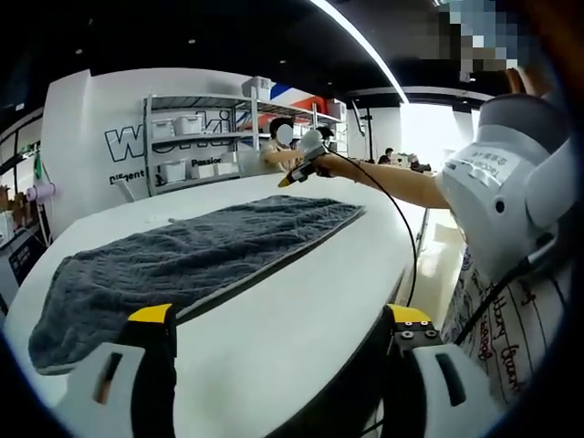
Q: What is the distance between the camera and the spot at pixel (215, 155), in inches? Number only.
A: 114.3
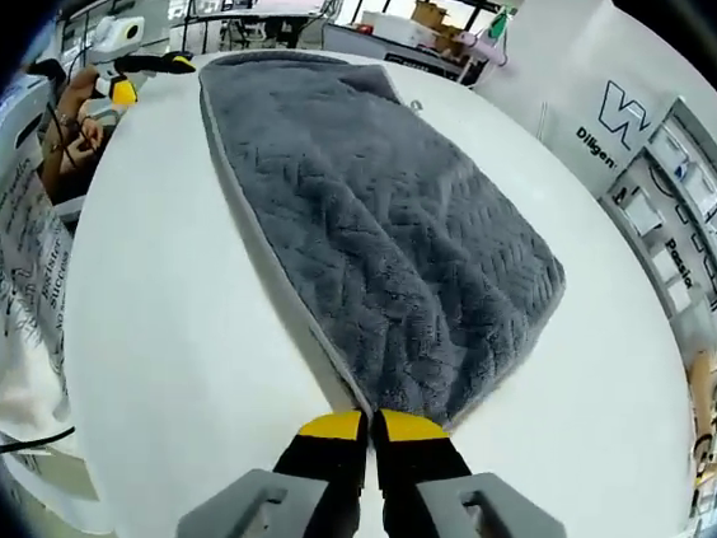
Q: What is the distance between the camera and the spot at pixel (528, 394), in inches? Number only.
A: 6.3
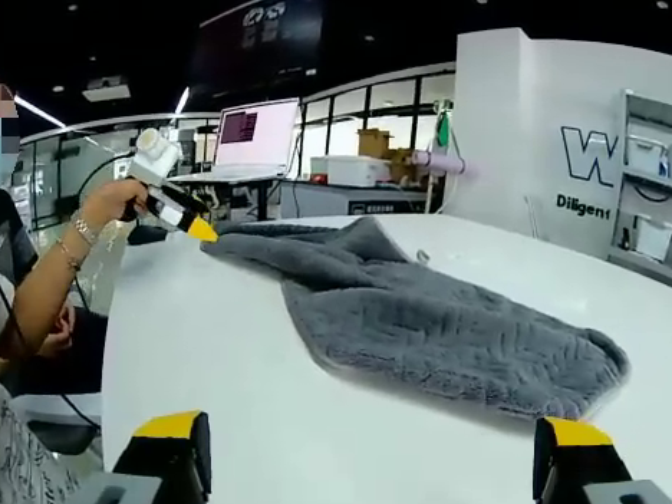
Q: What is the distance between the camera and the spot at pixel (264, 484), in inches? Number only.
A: 5.1
